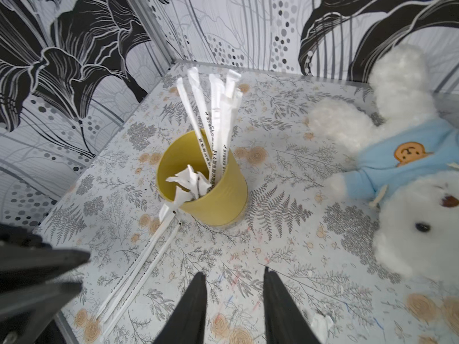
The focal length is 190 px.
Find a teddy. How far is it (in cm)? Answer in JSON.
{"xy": [443, 237], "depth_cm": 20.8}
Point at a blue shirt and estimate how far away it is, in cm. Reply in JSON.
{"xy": [416, 153], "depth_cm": 24.9}
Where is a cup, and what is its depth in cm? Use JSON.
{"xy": [217, 208], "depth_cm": 27.9}
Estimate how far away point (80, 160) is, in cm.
64.6
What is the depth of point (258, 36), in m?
0.514
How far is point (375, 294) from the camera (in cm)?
27.2
